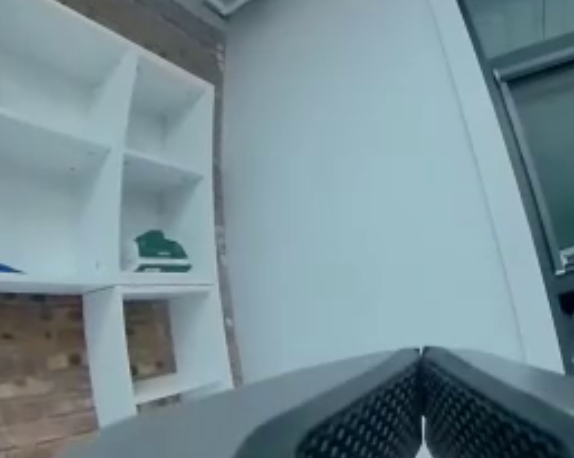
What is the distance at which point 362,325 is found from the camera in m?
1.046

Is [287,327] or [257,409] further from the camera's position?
[287,327]

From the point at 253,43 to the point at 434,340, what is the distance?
1506 millimetres

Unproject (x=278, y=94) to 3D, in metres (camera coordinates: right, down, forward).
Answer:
(-0.059, -0.552, 1.389)

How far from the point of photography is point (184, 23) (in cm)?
150.7

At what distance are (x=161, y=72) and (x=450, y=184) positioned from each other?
3.077 feet

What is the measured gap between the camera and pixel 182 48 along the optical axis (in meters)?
1.477

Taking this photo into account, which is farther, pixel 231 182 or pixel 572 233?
pixel 231 182

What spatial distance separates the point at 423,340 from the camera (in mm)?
914

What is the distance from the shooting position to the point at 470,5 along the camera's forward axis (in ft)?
4.033

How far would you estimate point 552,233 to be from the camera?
96.1 cm

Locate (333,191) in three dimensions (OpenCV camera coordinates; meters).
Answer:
(0.155, -0.129, 1.154)

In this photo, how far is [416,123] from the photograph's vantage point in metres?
0.973

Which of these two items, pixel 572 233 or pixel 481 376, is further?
pixel 572 233

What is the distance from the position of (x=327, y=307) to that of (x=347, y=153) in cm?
52.6

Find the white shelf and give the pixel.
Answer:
[1, 271]

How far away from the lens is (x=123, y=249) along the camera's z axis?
0.890 metres

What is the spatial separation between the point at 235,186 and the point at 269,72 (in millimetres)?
515
